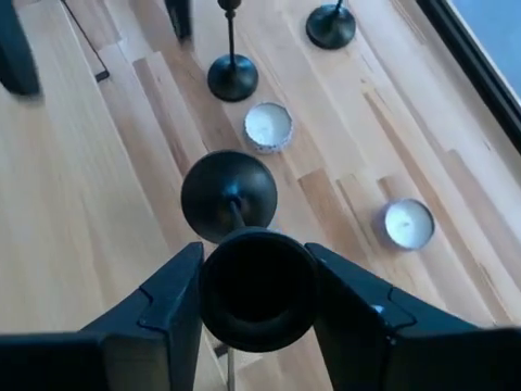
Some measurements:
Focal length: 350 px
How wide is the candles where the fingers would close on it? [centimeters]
6.1 cm
